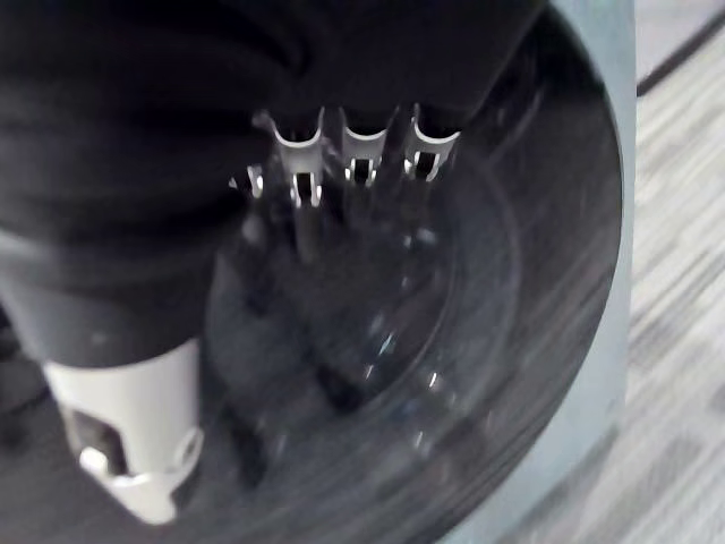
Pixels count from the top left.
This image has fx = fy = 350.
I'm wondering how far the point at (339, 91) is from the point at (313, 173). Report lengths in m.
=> around 0.083 m
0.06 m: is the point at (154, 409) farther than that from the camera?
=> yep
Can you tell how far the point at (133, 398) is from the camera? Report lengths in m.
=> around 0.073 m
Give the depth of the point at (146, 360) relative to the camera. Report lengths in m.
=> around 0.072 m
